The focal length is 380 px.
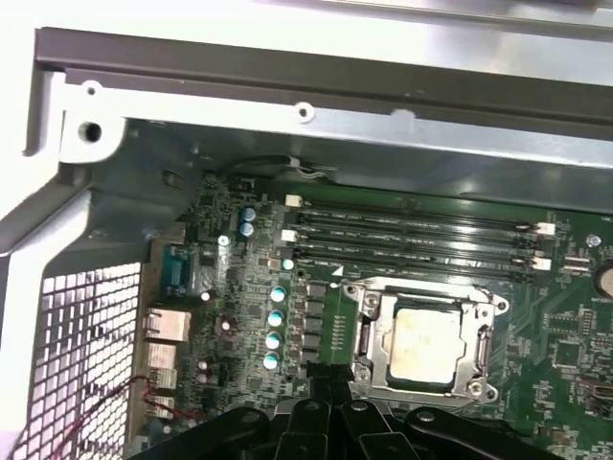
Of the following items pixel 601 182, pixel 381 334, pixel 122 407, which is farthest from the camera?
pixel 381 334

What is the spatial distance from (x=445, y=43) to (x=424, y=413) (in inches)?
9.60

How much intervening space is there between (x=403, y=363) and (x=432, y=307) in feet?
0.128

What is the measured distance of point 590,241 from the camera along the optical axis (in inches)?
9.24

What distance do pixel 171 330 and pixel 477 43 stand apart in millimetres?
272

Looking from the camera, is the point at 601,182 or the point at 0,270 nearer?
the point at 0,270

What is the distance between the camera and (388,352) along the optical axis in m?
0.233

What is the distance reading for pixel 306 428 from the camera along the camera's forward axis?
0.331 feet

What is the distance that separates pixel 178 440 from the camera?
0.314 ft

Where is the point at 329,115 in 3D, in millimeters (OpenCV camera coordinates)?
(5, -28, 88)

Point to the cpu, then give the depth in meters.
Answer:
(425, 344), 0.231 meters

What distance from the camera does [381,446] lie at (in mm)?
91

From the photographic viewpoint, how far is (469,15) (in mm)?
258

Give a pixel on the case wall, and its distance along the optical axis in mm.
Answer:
(317, 87), 87 mm

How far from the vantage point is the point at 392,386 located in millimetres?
235

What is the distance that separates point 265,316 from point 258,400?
0.054m

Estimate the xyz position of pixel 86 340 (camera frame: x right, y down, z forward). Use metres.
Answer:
(-0.094, 0.045, 0.160)

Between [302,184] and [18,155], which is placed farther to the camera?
[302,184]

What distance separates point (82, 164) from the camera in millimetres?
99
